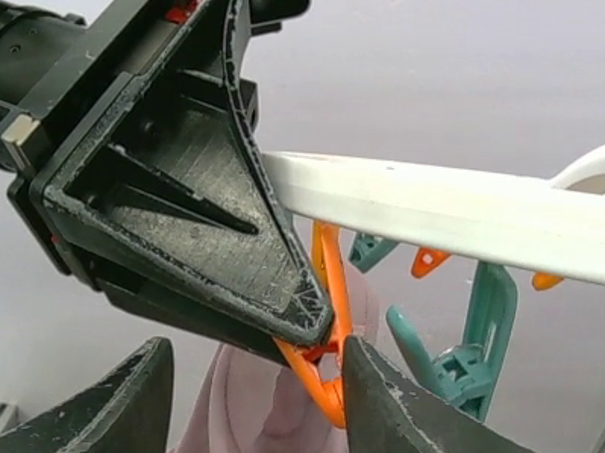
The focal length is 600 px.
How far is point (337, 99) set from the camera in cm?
55.5

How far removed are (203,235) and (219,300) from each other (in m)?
0.02

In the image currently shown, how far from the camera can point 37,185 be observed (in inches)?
6.08

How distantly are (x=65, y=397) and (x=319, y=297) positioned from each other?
24.77 inches

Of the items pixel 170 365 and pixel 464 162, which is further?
pixel 464 162

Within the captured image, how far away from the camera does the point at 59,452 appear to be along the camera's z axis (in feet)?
0.25

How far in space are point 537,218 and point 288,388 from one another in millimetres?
335

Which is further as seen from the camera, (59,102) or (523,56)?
(523,56)

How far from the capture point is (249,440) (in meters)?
0.46

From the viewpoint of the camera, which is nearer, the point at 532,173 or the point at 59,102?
the point at 59,102

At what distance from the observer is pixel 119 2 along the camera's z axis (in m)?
0.19

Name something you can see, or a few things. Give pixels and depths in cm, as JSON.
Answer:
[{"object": "orange clip", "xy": [338, 291], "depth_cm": 16.5}]

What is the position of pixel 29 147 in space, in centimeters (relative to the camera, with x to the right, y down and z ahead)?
(-7.2, -2.1, 15.5)

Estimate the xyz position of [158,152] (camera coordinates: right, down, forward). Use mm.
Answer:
(-43, -22, 177)

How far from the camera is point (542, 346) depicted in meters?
0.67

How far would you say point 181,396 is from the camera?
2.245 feet

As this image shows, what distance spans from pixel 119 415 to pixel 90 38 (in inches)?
5.05

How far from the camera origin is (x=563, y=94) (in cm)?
56.0
